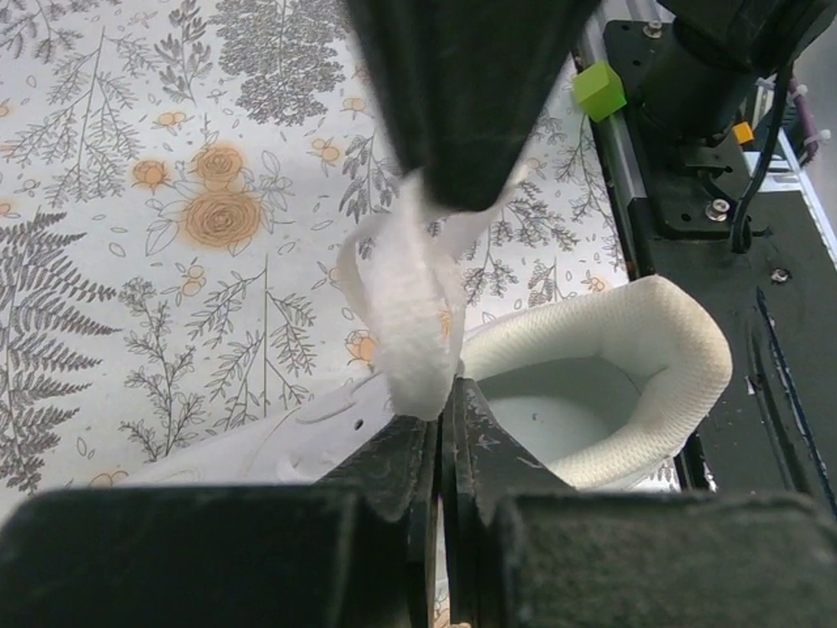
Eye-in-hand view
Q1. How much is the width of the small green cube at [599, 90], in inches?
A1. Approx. 1.3 inches.

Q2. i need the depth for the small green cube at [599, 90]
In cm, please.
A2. Approx. 37.8 centimetres.

